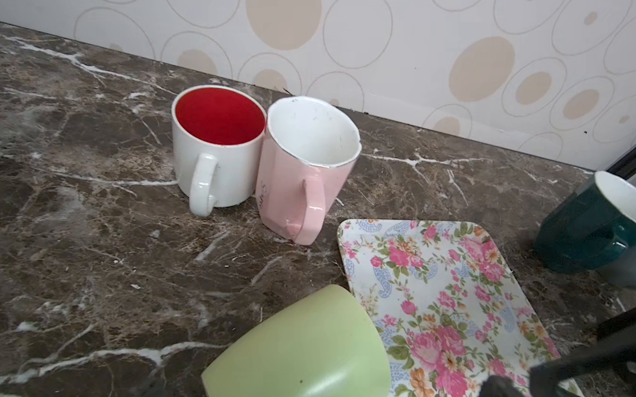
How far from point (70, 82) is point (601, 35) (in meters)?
0.75

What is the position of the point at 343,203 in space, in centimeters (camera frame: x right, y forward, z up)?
(3.1, 38.7, -0.6)

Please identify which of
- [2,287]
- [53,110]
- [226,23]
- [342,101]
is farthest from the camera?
[342,101]

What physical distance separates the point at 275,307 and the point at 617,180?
1.405ft

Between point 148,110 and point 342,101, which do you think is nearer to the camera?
point 148,110

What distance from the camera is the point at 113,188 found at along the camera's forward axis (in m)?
0.31

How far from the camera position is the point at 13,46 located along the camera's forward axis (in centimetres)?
39.0

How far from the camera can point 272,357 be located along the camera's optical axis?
0.18 meters

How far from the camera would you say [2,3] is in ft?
1.41

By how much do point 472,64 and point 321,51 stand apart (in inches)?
9.89

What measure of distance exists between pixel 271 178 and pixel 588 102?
0.65 m

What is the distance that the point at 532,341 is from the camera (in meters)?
0.33

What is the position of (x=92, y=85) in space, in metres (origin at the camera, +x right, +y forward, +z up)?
(-0.267, 0.388, 0.125)

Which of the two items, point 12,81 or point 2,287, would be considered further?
point 12,81

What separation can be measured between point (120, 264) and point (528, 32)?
0.62 m

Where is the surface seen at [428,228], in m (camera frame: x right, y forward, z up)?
(0.134, 0.386, -0.034)

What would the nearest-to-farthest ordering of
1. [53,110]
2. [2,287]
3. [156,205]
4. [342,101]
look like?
[2,287]
[156,205]
[53,110]
[342,101]

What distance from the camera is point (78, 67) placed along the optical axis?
0.40m

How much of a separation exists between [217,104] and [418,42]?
0.34 meters

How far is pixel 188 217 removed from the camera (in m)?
0.31

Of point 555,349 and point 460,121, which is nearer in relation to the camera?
point 555,349

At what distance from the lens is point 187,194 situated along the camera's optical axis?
31.9 cm

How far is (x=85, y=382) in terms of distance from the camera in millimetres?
209
